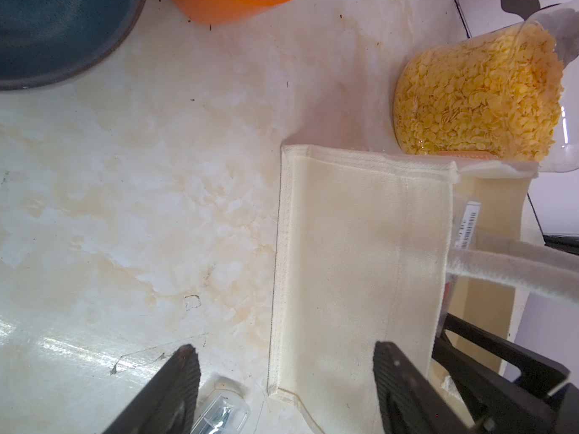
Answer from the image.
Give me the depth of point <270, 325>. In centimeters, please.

Somewhere near 28.1 centimeters.

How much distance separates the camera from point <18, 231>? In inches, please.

6.4 inches, roughly.

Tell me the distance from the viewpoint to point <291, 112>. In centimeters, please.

Looks like 25.9 centimeters.

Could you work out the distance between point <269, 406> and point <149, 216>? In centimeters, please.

Around 21.8 centimeters, point to point.

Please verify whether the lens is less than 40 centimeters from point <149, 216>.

yes

